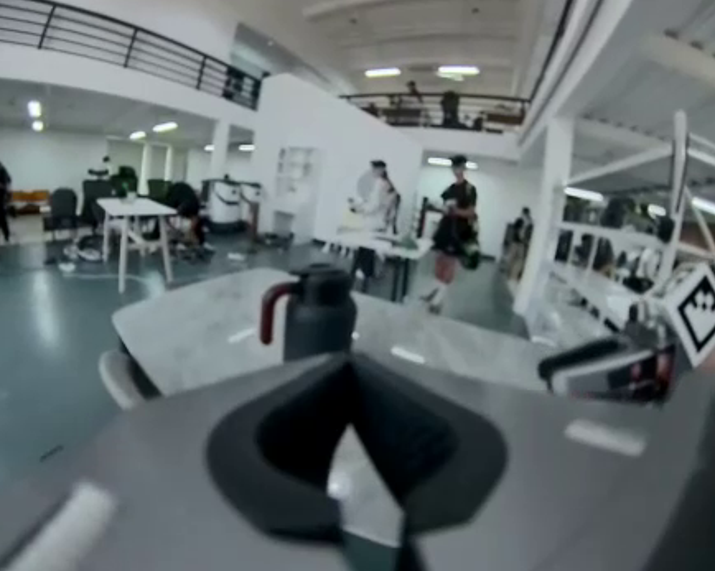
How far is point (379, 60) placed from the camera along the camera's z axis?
19.989 ft

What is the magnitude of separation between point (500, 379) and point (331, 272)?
47.1 cm

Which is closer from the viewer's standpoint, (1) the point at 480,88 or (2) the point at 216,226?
(2) the point at 216,226

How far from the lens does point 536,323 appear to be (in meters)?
2.457

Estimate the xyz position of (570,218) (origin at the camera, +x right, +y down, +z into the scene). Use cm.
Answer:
(211.1, -55.9, 196.4)

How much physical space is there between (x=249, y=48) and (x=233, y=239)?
5666 mm

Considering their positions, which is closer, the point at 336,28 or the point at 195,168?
the point at 336,28

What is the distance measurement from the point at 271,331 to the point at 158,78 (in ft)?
16.769

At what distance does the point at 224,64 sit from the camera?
3.435m

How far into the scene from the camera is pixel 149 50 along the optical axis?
2.151 metres

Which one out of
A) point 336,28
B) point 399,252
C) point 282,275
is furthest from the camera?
point 336,28

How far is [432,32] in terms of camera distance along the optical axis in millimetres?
4367

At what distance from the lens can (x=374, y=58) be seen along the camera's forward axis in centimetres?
603.0

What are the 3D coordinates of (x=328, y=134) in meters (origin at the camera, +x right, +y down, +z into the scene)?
(-0.516, -2.754, 3.939)

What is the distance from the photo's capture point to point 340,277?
41.9cm

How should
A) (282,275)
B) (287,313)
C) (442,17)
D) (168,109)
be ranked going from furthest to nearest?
(442,17)
(168,109)
(282,275)
(287,313)

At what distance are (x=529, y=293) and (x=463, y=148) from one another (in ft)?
11.622

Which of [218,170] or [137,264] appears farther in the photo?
[218,170]

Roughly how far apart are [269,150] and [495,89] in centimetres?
826.6

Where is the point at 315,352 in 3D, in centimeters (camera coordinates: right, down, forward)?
(-6.9, 11.5, 41.7)

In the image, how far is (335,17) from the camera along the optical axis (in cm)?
420.9

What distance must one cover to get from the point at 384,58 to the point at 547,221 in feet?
25.276

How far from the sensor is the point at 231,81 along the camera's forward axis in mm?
3953
